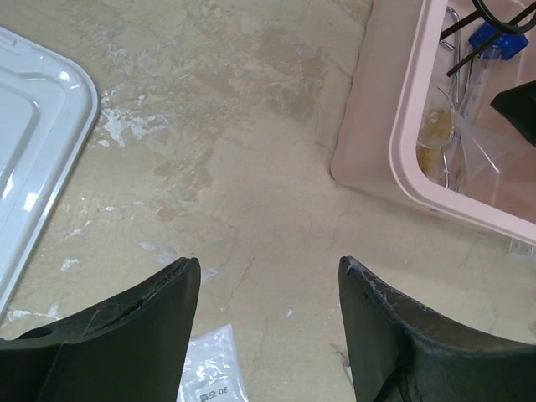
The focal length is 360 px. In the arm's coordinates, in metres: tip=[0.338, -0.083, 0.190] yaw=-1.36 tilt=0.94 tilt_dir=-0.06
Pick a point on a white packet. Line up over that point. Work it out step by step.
White packet: pixel (211, 380)
Spot straight below the gripper: (207, 245)
Error right in the picture ≈ 0.006 m
Error up in the picture ≈ -0.117 m
Picture right, in the arm's axes = (cos(yaw), sin(yaw)) = (cos(-1.36), sin(-1.36)) = (0.209, -0.978)
Picture up, in the arm's axes = (-sin(yaw), cos(yaw)) = (0.978, 0.209)
Move = error right × picture right + error up × picture up = 0.006 × (0.209, -0.978) + (-0.117) × (0.978, 0.209) = (-0.113, -0.030) m
Goal = tip + move = (0.338, -0.083) + (-0.113, -0.030) = (0.225, -0.113) m
Distance to move = √((-0.113)² + (-0.030)²) = 0.117 m
Lined up before the move (within 0.02 m)? 0.117 ≥ 0.02, so no
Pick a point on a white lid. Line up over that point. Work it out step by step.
White lid: pixel (13, 104)
Spot straight below the gripper: (207, 245)
Error right in the picture ≈ -0.142 m
Error up in the picture ≈ 0.103 m
Picture right, in the arm's axes = (cos(yaw), sin(yaw)) = (cos(-1.36), sin(-1.36)) = (0.209, -0.978)
Picture up, in the arm's axes = (-sin(yaw), cos(yaw)) = (0.978, 0.209)
Move = error right × picture right + error up × picture up = -0.142 × (0.209, -0.978) + 0.103 × (0.978, 0.209) = (0.071, 0.160) m
Goal = tip + move = (0.338, -0.083) + (0.071, 0.160) = (0.409, 0.077) m
Distance to move = √(0.071² + 0.160²) = 0.175 m
Lined up before the move (within 0.02 m)? 0.175 ≥ 0.02, so no
